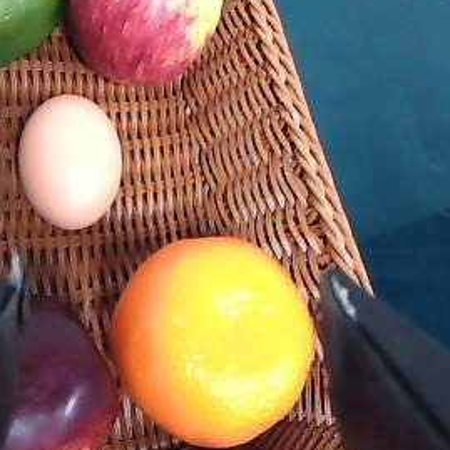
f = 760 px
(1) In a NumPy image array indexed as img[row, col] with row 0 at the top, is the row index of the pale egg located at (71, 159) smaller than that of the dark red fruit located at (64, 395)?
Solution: yes
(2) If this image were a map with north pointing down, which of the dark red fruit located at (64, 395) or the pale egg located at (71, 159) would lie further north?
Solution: the dark red fruit
